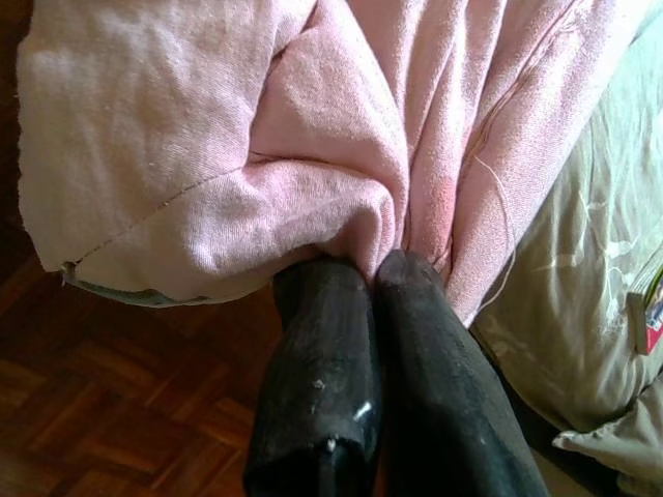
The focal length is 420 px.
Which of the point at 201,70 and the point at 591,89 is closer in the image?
the point at 201,70

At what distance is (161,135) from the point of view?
0.071 metres

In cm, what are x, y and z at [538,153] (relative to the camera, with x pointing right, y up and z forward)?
(5.9, 2.7, 11.6)

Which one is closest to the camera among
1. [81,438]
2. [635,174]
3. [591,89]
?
[591,89]

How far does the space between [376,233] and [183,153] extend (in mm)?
38

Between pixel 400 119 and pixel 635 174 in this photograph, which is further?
pixel 635 174

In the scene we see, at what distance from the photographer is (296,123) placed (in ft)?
0.257

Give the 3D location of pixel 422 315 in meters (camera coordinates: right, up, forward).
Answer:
(0.015, -0.011, 0.066)

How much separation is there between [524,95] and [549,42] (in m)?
0.018

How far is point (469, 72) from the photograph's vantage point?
10.8 cm

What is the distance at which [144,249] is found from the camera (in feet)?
0.243

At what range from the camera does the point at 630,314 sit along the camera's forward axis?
2.000ft

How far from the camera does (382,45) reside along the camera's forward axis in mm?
97

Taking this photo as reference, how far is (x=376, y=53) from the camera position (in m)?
0.098

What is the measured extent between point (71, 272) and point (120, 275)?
1.2cm

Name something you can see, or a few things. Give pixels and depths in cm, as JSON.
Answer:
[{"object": "grey-green sheet", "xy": [579, 311], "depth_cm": 55.9}, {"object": "pink blanket", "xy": [207, 154], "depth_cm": 7.2}]

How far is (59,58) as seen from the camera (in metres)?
0.073

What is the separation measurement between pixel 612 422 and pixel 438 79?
64.9cm
